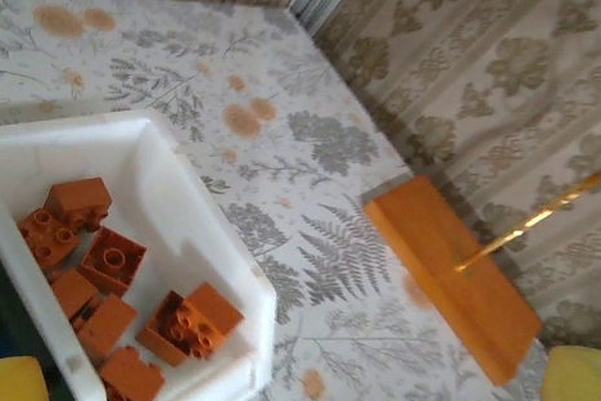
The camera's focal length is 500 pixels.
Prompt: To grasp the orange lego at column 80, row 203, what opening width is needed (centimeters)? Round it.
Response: Maybe 4 cm.

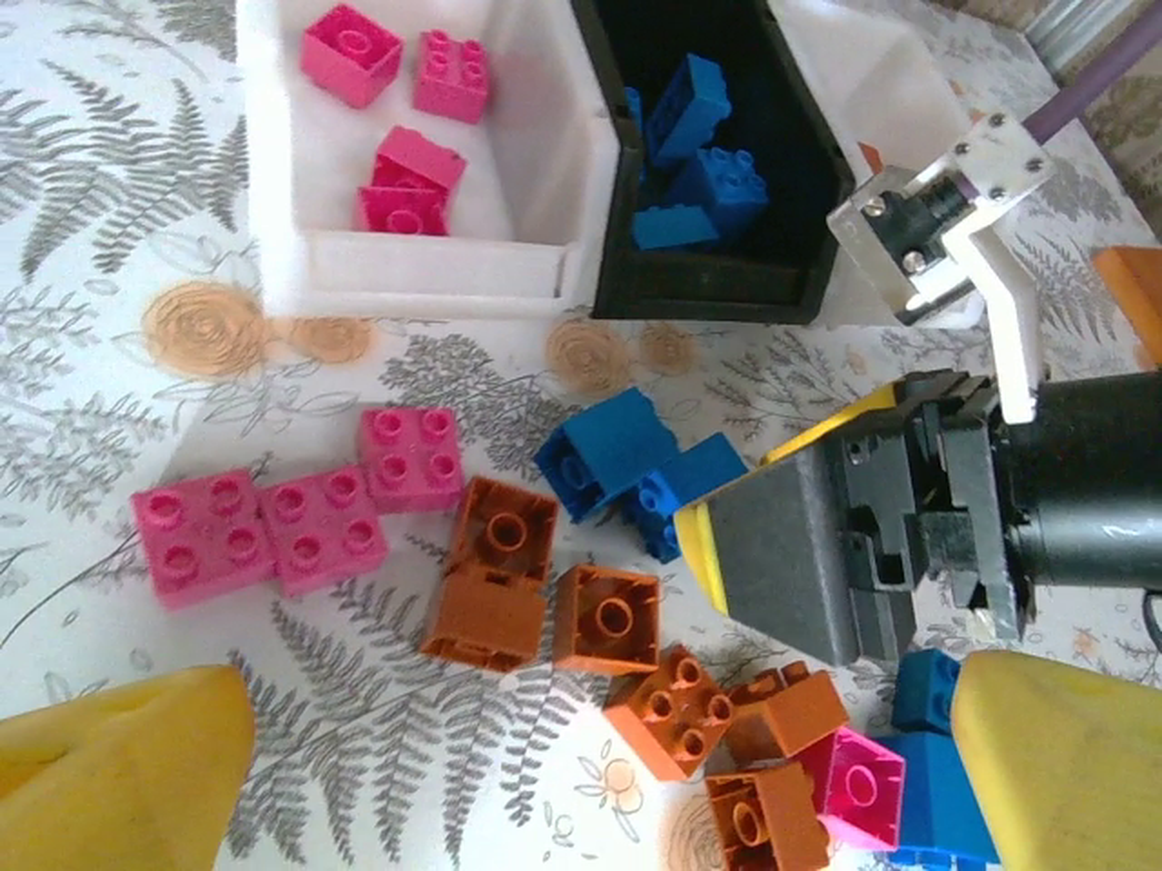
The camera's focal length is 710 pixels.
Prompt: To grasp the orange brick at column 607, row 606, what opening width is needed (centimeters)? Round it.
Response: Maybe 3 cm.

